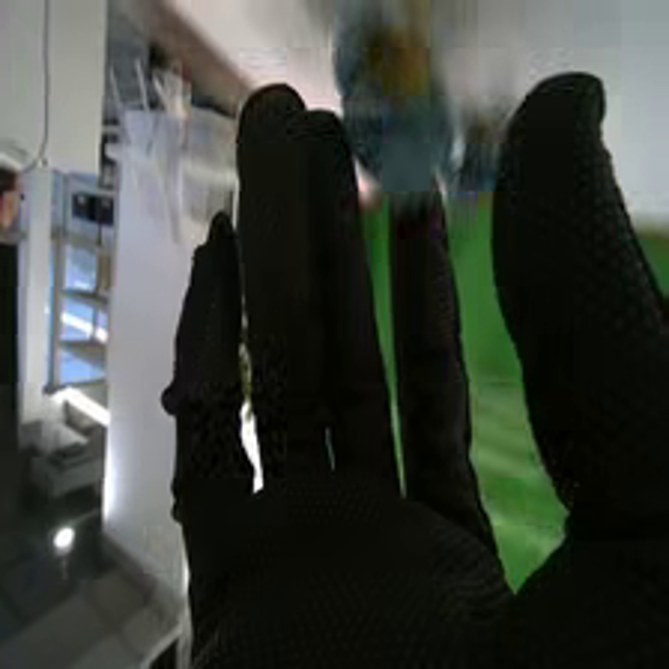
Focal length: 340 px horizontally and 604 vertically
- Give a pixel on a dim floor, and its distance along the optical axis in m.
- (52, 598), 2.9 m
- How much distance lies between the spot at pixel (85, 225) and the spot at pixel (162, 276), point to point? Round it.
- approximately 1.9 m
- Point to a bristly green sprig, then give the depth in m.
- no bristly green sprig visible
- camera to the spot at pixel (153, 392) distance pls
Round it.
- approximately 2.9 m
